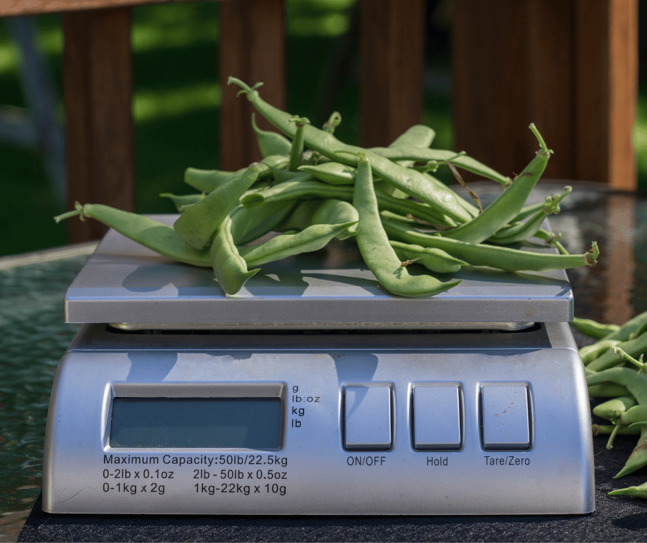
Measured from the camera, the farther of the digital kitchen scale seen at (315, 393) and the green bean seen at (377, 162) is the green bean.
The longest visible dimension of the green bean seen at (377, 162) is 11.7 cm.
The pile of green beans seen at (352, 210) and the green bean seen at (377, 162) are 3.3 cm apart.
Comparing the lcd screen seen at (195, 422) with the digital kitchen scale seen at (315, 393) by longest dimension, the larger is the digital kitchen scale.
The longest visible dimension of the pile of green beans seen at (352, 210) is 22.3 cm.
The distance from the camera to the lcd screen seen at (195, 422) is 44.3 cm.
